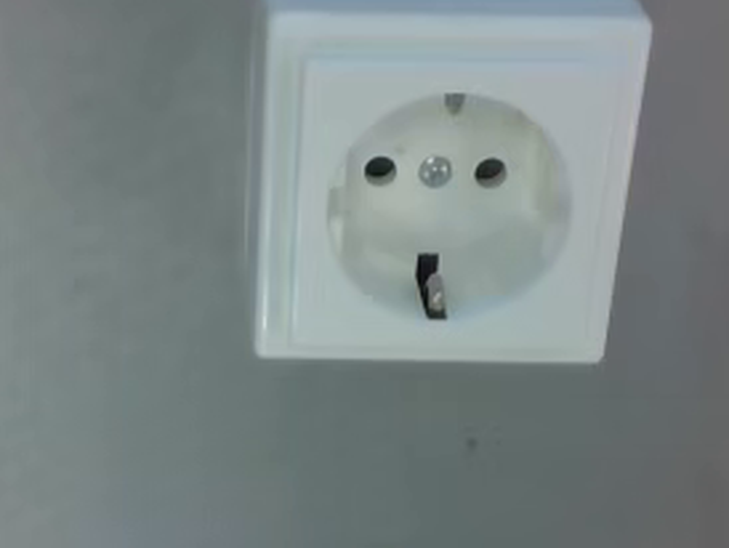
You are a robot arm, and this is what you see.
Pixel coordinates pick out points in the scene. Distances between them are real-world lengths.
direct distance the point at (711,504)–the point at (395,142) = 0.126 m
the point at (19,469) distance to camera = 0.329 m
deeper of the point at (711,504) and the point at (254,107) = the point at (711,504)
